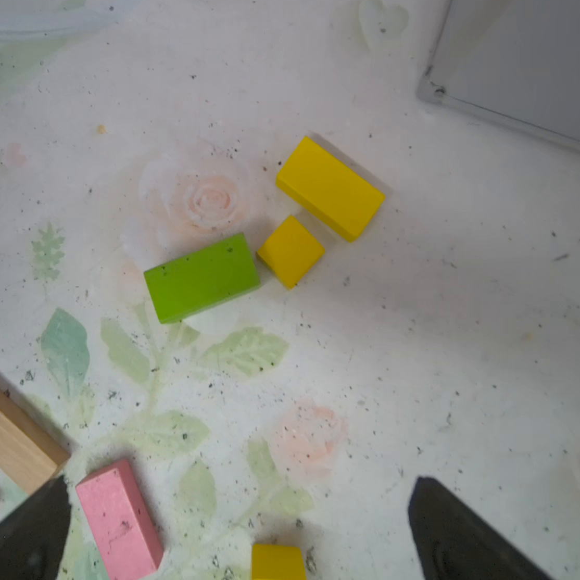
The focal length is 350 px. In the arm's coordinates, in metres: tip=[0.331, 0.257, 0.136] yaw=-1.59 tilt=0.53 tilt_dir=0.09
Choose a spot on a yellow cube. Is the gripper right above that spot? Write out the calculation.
Yellow cube: at (289, 250)
Spot straight below the gripper: (249, 396)
Offset right in the image: about 0.024 m
Offset up in the image: about 0.083 m
Image right, in the arm's axes = (cos(yaw), sin(yaw)) = (cos(-1.59), sin(-1.59)) = (-0.019, -1.000)
Image up, in the arm's axes = (-sin(yaw), cos(yaw)) = (1.000, -0.019)
Move = offset right * image right + offset up * image up = 0.024 * (-0.019, -1.000) + 0.083 * (1.000, -0.019) = (0.083, -0.026) m
New position = tip + move = (0.331, 0.257) + (0.083, -0.026) = (0.414, 0.231) m
Distance to move = sqrt(0.083^2 + (-0.026)^2) = 0.087 m
Lined up (within 0.02 m)? 0.087 >= 0.02, so no
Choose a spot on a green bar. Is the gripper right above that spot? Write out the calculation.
Green bar: at (210, 276)
Spot straight below the gripper: (249, 396)
Offset right in the image: about -0.021 m
Offset up in the image: about 0.068 m
Image right, in the arm's axes = (cos(yaw), sin(yaw)) = (cos(-1.59), sin(-1.59)) = (-0.019, -1.000)
Image up, in the arm's axes = (-sin(yaw), cos(yaw)) = (1.000, -0.019)
Move = offset right * image right + offset up * image up = -0.021 * (-0.019, -1.000) + 0.068 * (1.000, -0.019) = (0.068, 0.020) m
New position = tip + move = (0.331, 0.257) + (0.068, 0.020) = (0.399, 0.277) m
Distance to move = sqrt(0.068^2 + 0.020^2) = 0.071 m
Lined up (within 0.02 m)? 0.071 >= 0.02, so no
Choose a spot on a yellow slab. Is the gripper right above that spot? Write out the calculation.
Yellow slab: at (320, 183)
Spot straight below the gripper: (249, 396)
Offset right in the image: about 0.043 m
Offset up in the image: about 0.122 m
Image right, in the arm's axes = (cos(yaw), sin(yaw)) = (cos(-1.59), sin(-1.59)) = (-0.019, -1.000)
Image up, in the arm's axes = (-sin(yaw), cos(yaw)) = (1.000, -0.019)
Move = offset right * image right + offset up * image up = 0.043 * (-0.019, -1.000) + 0.122 * (1.000, -0.019) = (0.121, -0.045) m
New position = tip + move = (0.331, 0.257) + (0.121, -0.045) = (0.452, 0.212) m
Distance to move = sqrt(0.121^2 + (-0.045)^2) = 0.129 m
Lined up (within 0.02 m)? 0.129 >= 0.02, so no
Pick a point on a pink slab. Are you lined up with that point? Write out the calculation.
Pink slab: at (116, 511)
Spot straight below the gripper: (249, 396)
Offset right in the image: about -0.078 m
Offset up in the image: about -0.059 m
Image right, in the arm's axes = (cos(yaw), sin(yaw)) = (cos(-1.59), sin(-1.59)) = (-0.019, -1.000)
Image up, in the arm's axes = (-sin(yaw), cos(yaw)) = (1.000, -0.019)
Move = offset right * image right + offset up * image up = -0.078 * (-0.019, -1.000) + (-0.059) * (1.000, -0.019) = (-0.058, 0.079) m
New position = tip + move = (0.331, 0.257) + (-0.058, 0.079) = (0.273, 0.336) m
Distance to move = sqrt((-0.058)^2 + 0.079^2) = 0.098 m
Lined up (within 0.02 m)? 0.098 >= 0.02, so no
